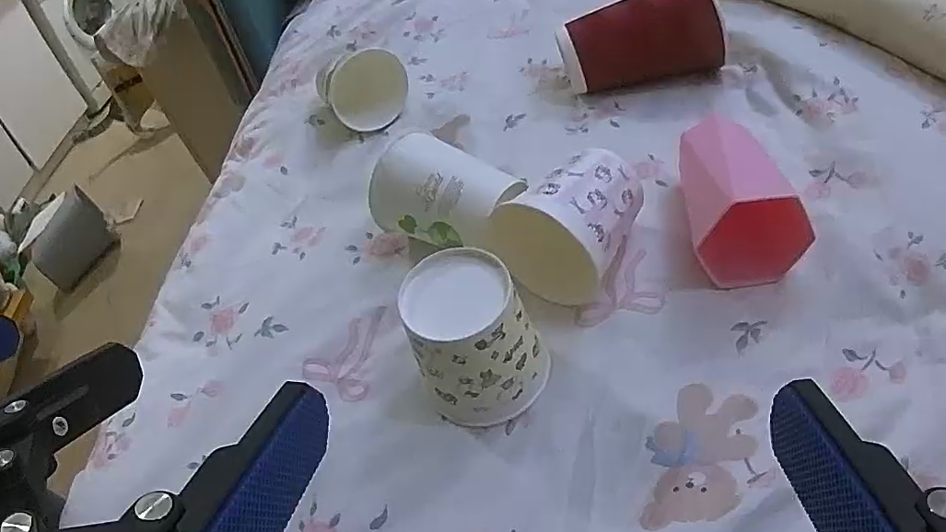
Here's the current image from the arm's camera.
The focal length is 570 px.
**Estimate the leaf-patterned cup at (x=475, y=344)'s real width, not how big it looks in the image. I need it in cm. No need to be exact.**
approximately 6 centimeters

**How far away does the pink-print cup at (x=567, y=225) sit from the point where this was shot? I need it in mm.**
approximately 285 millimeters

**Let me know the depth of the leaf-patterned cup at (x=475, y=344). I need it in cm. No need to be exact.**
approximately 24 centimeters

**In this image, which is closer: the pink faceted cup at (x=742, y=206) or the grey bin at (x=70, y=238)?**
the pink faceted cup

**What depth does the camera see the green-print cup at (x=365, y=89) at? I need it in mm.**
approximately 464 millimeters

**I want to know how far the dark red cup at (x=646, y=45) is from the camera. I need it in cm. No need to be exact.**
approximately 43 centimeters

